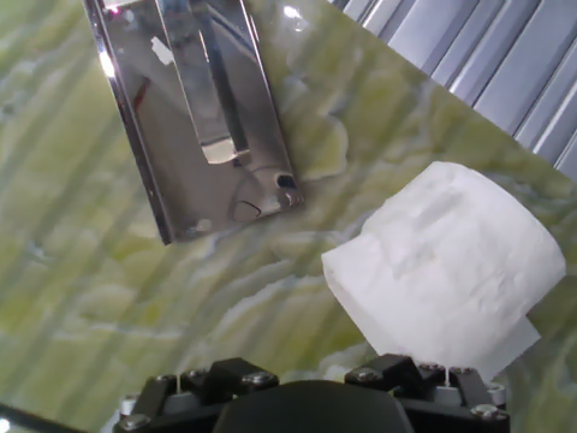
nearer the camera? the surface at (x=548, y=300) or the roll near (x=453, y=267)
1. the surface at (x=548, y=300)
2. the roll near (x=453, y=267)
2
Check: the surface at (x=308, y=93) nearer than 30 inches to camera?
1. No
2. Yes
2
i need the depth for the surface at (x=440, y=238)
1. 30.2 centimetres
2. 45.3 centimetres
1
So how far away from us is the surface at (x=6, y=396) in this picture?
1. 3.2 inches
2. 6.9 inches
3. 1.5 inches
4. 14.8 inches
4
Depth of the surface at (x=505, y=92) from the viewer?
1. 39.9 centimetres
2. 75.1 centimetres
1
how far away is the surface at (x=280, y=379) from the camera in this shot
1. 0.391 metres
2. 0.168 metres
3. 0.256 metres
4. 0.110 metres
1
